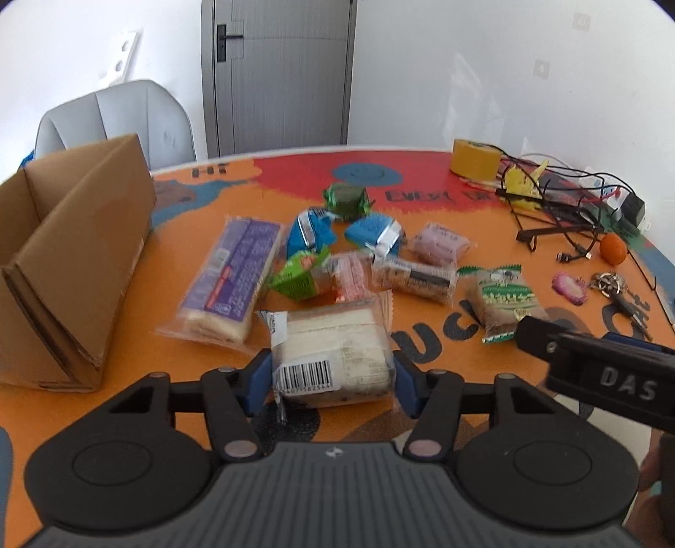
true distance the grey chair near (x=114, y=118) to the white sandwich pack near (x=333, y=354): 91.4 cm
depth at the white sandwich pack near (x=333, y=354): 13.3 cm
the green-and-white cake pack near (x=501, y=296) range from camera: 19.5 cm
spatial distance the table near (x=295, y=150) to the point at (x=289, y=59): 143.7 cm
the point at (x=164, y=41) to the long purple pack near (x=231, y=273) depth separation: 92.1 cm
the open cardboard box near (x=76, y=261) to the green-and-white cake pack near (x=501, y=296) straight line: 26.3 cm
